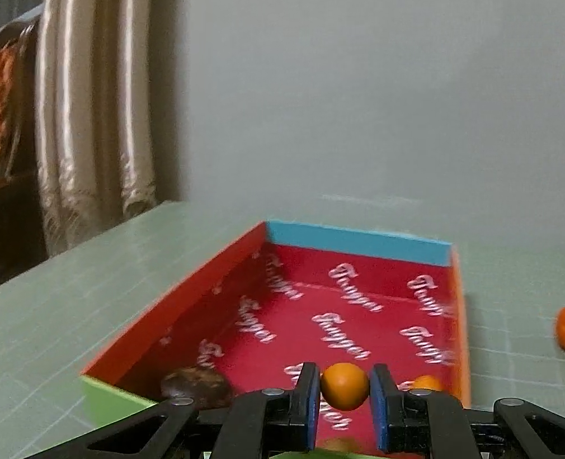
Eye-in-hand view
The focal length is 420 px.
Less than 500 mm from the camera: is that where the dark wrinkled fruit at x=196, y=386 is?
Yes.
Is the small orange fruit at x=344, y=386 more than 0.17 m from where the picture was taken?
No.
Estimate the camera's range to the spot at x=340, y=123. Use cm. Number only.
58.7
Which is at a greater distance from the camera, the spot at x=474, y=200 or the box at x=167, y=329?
spot at x=474, y=200
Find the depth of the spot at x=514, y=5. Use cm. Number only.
43.8
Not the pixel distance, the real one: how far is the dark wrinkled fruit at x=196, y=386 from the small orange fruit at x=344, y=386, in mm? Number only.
108
